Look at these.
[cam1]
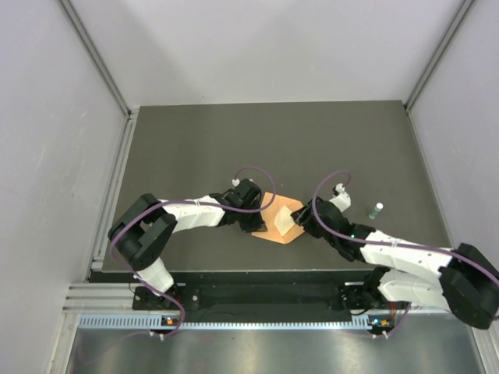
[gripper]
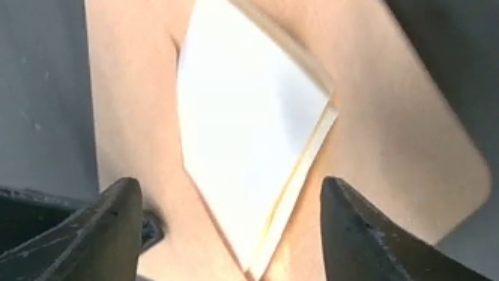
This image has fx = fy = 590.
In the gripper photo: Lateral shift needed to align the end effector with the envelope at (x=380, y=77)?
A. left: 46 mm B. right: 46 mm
B
